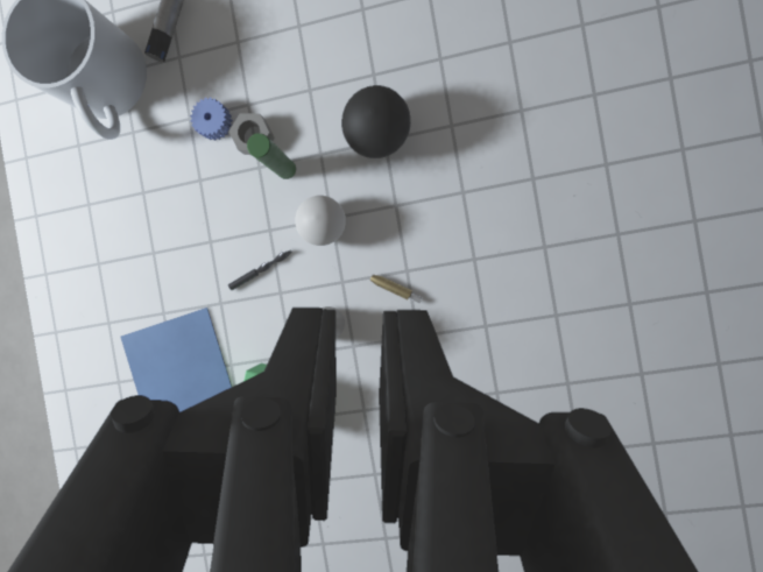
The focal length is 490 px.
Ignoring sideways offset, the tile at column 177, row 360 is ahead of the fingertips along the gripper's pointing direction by 28 cm.
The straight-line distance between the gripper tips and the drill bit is 37 cm.
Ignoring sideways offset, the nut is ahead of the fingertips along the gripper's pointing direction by 38 cm.
